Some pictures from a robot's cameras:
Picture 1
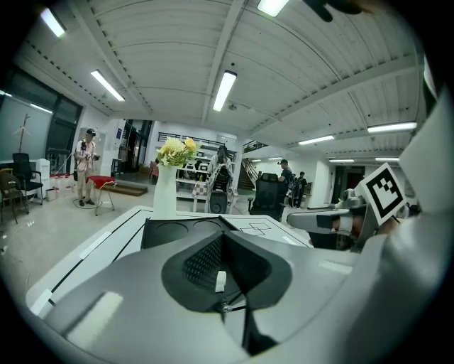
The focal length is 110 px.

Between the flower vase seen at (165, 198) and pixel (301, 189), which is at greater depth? Pixel (301, 189).
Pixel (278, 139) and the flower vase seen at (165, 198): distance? ~5.05 meters.
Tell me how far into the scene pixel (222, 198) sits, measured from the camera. ~1.73 meters.
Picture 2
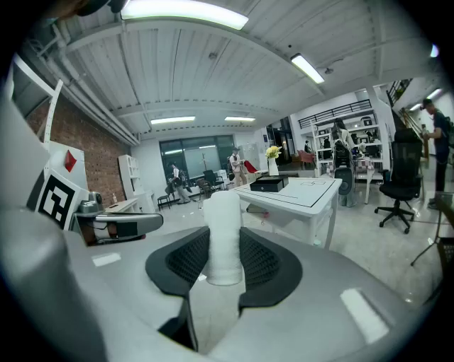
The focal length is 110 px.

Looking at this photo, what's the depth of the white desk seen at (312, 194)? ~0.51 meters.
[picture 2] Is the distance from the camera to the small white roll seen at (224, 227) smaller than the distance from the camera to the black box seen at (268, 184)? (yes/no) Yes.
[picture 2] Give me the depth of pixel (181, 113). ~2.92 meters.
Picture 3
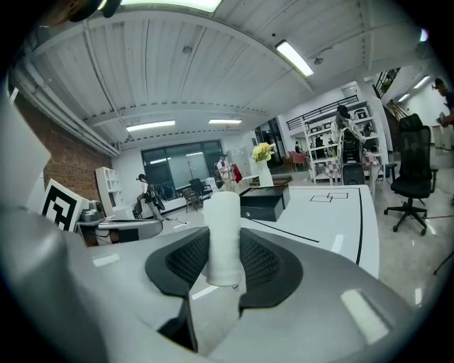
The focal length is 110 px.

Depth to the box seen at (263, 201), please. ~0.51 meters.
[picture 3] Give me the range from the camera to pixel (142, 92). ~1.43 meters.
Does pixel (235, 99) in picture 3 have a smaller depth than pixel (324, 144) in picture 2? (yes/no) Yes.
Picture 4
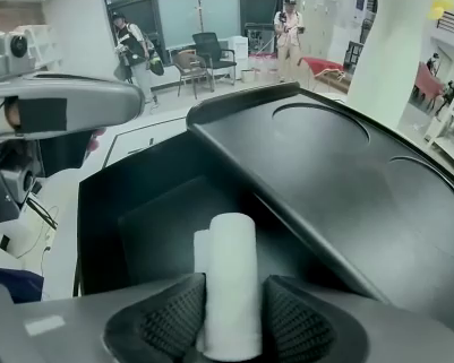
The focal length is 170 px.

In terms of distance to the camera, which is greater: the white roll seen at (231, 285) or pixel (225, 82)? Pixel (225, 82).
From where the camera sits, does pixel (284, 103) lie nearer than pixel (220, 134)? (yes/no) No.
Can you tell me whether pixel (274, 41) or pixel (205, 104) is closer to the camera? Pixel (205, 104).
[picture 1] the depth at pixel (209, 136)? ~5.38 meters.
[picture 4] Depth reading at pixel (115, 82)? ~0.09 meters.
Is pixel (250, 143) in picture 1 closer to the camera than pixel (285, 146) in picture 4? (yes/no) No.
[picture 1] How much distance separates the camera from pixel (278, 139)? ~4.25 meters.
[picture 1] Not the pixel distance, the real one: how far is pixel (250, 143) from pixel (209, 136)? ~2.20 meters.
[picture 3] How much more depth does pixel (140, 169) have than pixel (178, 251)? ~3.28 meters.
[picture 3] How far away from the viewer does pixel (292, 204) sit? ~0.46 meters.
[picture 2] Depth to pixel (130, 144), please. ~3.10 meters.
